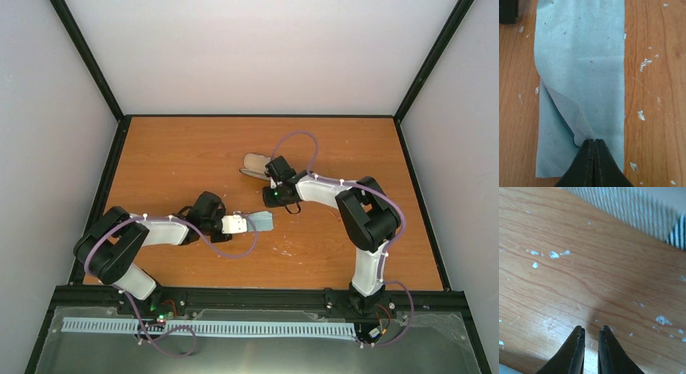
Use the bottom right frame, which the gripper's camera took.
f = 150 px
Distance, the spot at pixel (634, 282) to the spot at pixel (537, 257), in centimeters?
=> 7
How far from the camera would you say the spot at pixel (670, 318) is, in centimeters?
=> 9
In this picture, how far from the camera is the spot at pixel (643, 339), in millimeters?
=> 96
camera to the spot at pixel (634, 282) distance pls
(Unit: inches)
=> 4
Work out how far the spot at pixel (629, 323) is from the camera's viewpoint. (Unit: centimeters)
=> 10
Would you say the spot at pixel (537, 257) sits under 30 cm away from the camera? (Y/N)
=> Y
